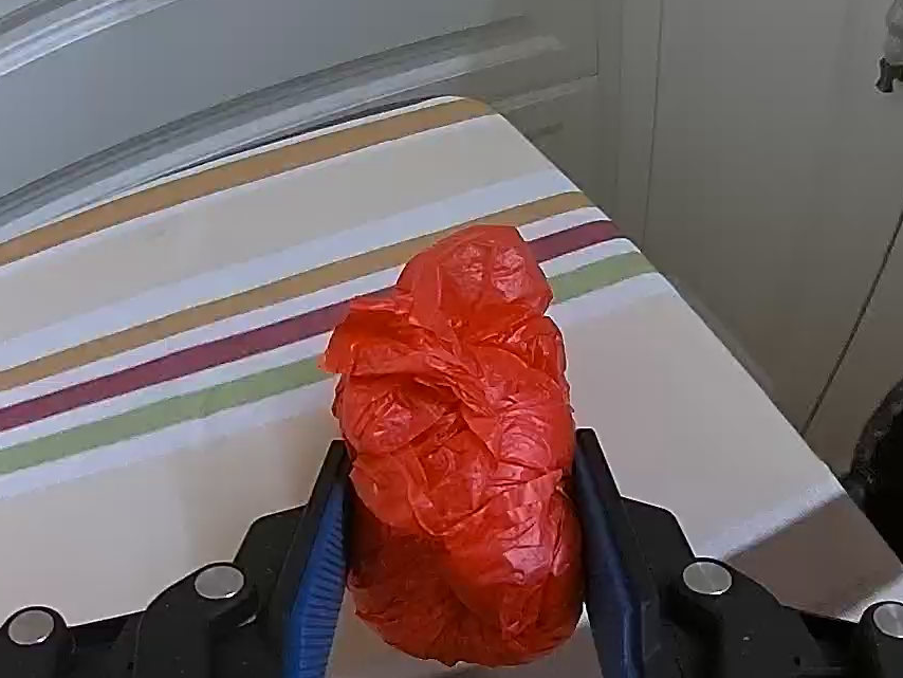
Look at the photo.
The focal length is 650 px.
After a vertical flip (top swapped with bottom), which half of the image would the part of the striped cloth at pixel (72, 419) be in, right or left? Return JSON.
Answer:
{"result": "left"}
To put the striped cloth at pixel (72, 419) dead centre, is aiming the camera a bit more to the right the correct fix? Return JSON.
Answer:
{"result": "no"}
